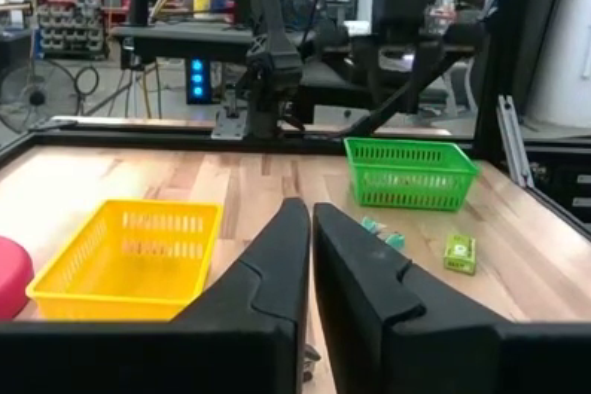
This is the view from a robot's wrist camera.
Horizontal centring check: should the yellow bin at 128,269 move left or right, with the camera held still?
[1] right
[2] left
1
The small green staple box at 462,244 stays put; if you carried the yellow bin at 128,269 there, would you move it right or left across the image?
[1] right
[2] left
1
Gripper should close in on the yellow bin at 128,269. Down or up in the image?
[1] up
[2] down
2
